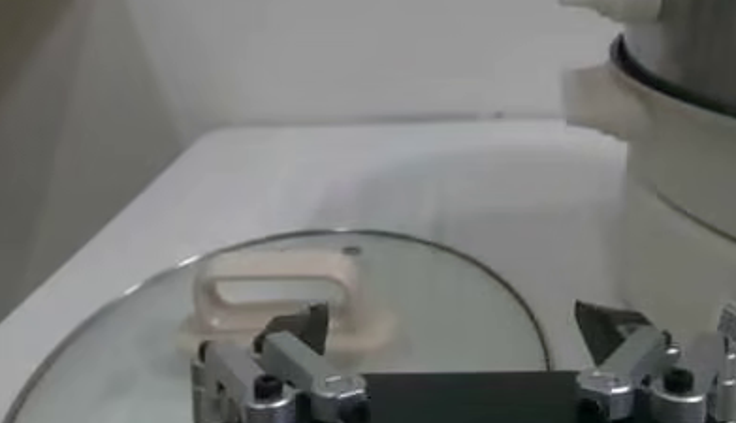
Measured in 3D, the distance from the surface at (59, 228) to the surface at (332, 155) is 43.7 centimetres.
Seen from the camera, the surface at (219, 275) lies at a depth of 33.1 centimetres.
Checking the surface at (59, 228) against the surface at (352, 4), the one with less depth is the surface at (352, 4).
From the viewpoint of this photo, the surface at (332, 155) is 64.1 centimetres away.
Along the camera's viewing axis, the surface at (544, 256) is 43.2 centimetres out.
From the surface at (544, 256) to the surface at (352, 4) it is 36.5 centimetres.
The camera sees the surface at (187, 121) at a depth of 75.2 centimetres.
